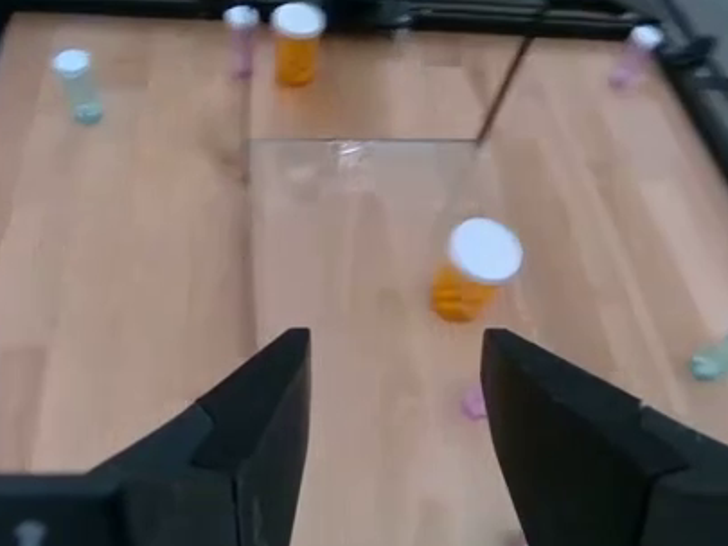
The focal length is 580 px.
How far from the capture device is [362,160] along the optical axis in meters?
0.480

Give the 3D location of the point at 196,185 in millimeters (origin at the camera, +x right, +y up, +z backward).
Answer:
(-144, 75, -492)

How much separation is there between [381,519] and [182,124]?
38.0 centimetres

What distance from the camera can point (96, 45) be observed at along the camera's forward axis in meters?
0.564

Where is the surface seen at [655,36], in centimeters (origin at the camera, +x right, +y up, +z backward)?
(30.1, 24.5, -61.1)

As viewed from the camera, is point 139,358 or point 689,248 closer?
point 139,358

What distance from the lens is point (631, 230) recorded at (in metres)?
0.549

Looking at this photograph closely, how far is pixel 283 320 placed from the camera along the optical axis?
1.278ft

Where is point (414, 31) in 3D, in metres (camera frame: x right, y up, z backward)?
(0.056, 0.274, -0.657)

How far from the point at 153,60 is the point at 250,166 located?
207mm

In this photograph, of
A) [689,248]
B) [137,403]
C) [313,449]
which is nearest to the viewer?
[313,449]

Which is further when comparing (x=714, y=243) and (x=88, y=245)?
(x=714, y=243)

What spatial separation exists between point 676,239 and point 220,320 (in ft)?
1.377

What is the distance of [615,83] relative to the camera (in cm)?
65.7

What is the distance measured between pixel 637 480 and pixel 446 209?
41.2 cm

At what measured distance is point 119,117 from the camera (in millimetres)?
519

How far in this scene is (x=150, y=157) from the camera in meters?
0.501

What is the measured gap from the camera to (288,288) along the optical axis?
1.325ft

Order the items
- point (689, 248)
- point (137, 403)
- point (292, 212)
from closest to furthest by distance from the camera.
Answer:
point (137, 403) → point (292, 212) → point (689, 248)

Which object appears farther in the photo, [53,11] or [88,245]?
[53,11]

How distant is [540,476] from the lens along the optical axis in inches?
3.31

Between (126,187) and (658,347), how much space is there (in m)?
0.457

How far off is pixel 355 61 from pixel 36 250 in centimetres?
36.3
